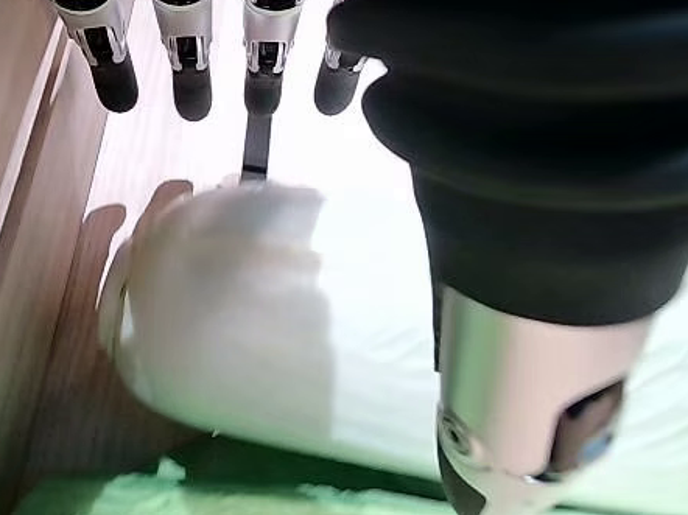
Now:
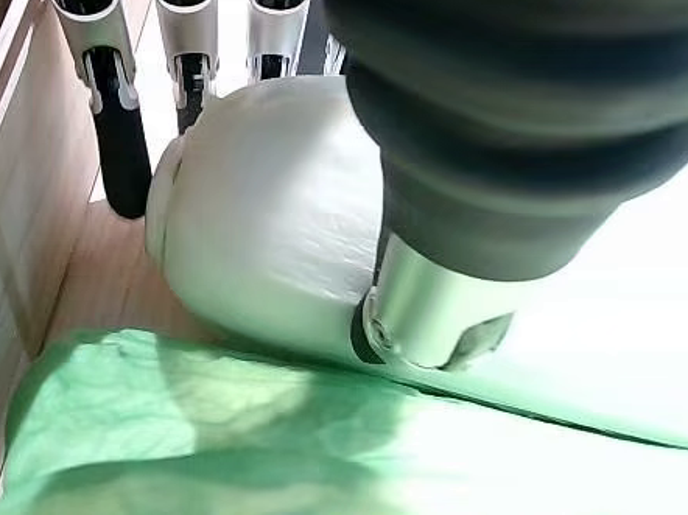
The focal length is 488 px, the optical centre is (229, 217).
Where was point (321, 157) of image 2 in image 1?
[269, 288]
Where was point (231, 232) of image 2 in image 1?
[193, 364]
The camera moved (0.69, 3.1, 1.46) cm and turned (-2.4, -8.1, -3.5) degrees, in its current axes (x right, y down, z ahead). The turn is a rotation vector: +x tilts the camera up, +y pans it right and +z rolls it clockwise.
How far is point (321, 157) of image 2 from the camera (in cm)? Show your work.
In image 1: (269, 288)
Lens distortion: small
Without the rotation = (269, 288) rotated by (2.4, 8.1, 3.5) degrees = (335, 273)
Disparity in y = 273 - 157 = 116 px
Pixels from centre = 273 - 217 = 56 px
Depth = (focal length * move down - pixels from centre * move ahead) / disparity = (488 * 3.1 - 56 * 1.46) / 116 = (1512.8 - 81.76) / 116 = 1431.04 / 116 = 12.3 cm
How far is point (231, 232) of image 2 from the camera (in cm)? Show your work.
In image 1: (193, 364)
Lens distortion: small
Without the rotation = (193, 364) rotated by (2.4, 8.1, 3.5) degrees = (254, 341)
Disparity in y = 341 - 232 = 109 px
Pixels from centre = 341 - 217 = 124 px
Depth = (focal length * move down - pixels from centre * move ahead) / disparity = (488 * 3.1 - 124 * 1.46) / 109 = (1512.8 - 181.04) / 109 = 1331.76 / 109 = 12.2 cm
